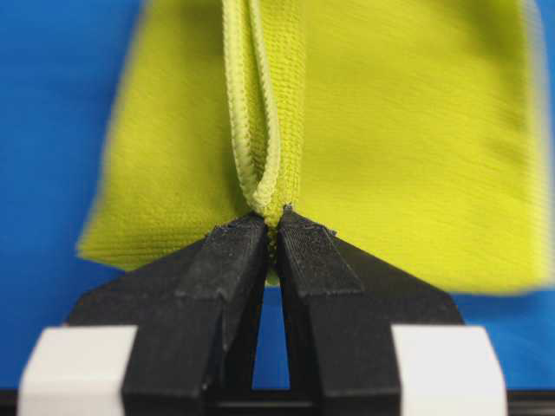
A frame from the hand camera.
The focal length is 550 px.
### Give me the range from the camera to the point at column 546, row 95. I need it in centimeters. Number only.
20.8

### How distant is the point at column 66, row 149 from the point at column 517, row 38? I need it in centimeters. Number only.
18.1

### What distance is the point at column 422, row 69 from the camera at? I need it in centimeters. Number only.
20.7

### Quick one: depth of the point at column 66, row 149? I need it in centimeters. Number only.
22.0

### How far does the point at column 545, row 329 lie from the point of view of this shot? I need it in centimeters. Number only.
18.0

